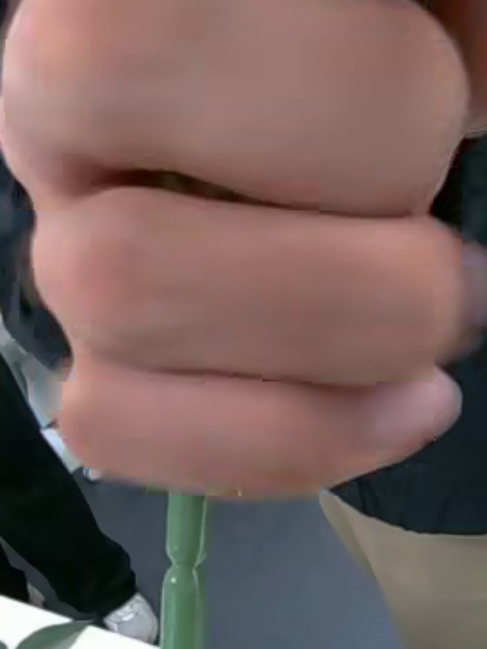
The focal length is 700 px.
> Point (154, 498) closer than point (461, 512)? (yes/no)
no
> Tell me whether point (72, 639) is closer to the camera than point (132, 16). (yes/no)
no
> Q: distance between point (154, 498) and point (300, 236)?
~2.106 m
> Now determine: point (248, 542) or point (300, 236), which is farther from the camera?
point (248, 542)
